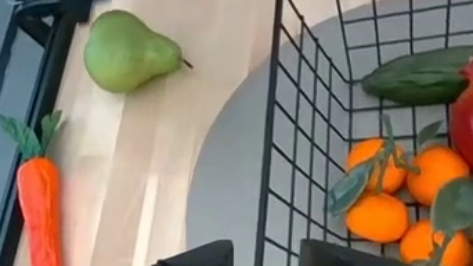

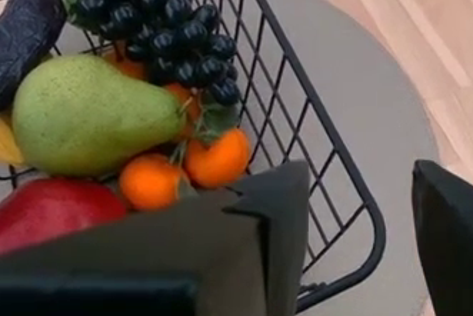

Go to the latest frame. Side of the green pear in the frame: left.
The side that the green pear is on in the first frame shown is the left.
